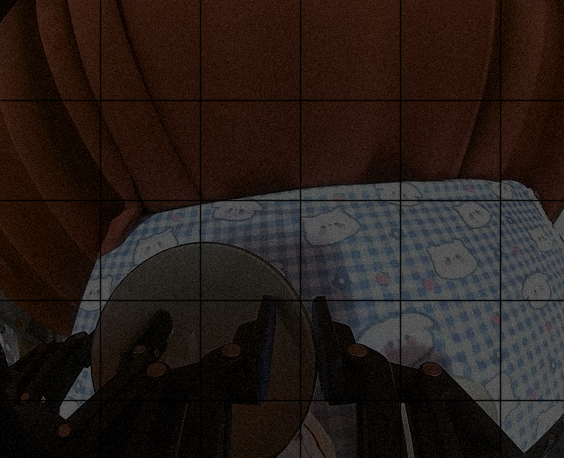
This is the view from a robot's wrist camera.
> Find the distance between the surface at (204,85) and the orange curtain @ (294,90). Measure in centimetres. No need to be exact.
14 cm
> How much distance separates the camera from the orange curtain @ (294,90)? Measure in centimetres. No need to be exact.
34 cm
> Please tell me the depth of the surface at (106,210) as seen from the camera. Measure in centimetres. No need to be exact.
49 cm
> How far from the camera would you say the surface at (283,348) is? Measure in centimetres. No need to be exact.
11 cm
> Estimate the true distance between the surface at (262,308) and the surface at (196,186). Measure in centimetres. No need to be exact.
42 cm
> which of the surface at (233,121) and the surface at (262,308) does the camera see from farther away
The surface at (233,121)
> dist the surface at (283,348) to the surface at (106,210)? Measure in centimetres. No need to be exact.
59 cm
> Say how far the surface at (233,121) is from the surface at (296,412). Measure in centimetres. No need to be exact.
40 cm
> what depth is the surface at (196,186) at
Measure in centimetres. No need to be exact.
47 cm
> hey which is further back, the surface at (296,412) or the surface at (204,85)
The surface at (204,85)
